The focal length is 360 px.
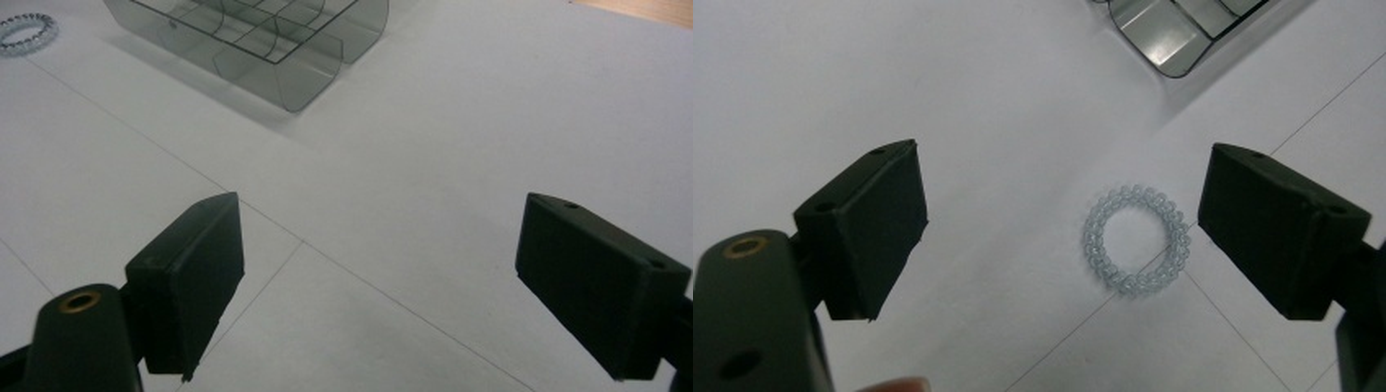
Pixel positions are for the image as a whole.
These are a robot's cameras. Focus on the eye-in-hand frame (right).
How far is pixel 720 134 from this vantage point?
18.3cm

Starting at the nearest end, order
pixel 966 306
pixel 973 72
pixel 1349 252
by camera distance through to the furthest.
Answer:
pixel 1349 252 < pixel 966 306 < pixel 973 72

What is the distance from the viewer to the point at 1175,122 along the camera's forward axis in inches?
7.57

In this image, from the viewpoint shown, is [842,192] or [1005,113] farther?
[1005,113]

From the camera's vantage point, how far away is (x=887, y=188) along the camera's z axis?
8.2 cm

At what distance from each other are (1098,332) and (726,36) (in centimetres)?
25.5

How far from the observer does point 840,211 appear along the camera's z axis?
0.217 ft

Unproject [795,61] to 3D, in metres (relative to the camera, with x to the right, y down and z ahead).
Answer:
(-0.134, -0.074, 0.193)

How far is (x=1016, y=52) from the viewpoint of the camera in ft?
0.651

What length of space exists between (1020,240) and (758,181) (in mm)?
137

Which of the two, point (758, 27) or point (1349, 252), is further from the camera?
point (758, 27)

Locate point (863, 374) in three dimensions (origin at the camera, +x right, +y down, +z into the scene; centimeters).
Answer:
(-8.2, 8.3, 16.3)

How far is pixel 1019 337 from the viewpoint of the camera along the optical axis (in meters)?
0.169

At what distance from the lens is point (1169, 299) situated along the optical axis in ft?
0.574

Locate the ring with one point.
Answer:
(1134,240)

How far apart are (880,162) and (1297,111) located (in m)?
0.217

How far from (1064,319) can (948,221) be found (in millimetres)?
75

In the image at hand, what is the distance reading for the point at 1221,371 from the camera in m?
0.169
